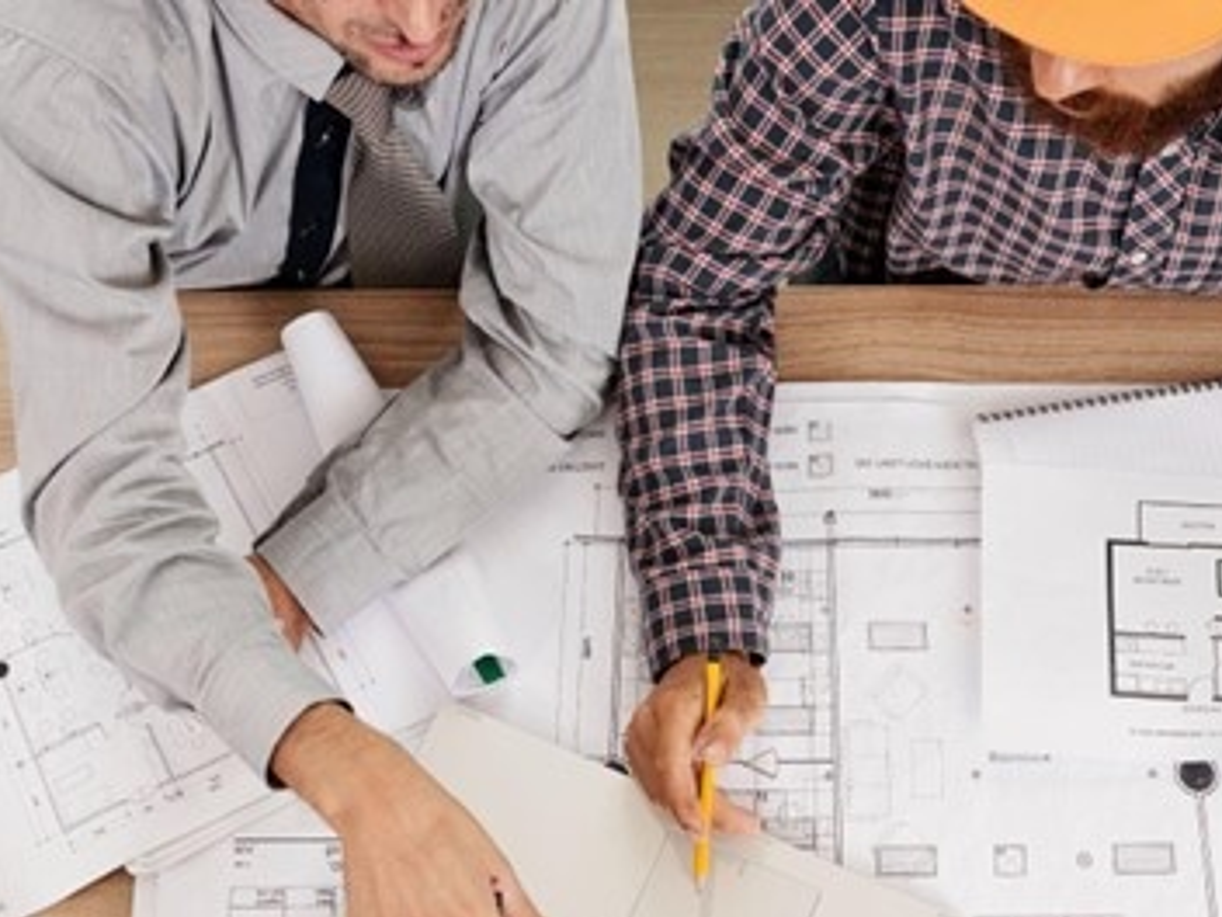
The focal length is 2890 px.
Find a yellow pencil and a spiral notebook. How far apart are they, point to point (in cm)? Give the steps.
Yellow pencil: at (706, 779), depth ≈ 152.0 cm
Spiral notebook: at (1199, 567), depth ≈ 158.8 cm
Gap in the image plane ≈ 29.5 cm
Depth gap = 158.8 − 152.0 = 6.8 cm
Straight-line distance = √(gap in the image plane² + depth gap²) = √(29.5² + 6.8²) = 30.3 cm
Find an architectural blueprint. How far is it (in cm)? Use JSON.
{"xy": [970, 824], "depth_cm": 155.3}
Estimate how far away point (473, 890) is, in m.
1.475
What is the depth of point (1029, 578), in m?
1.592
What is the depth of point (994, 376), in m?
1.642
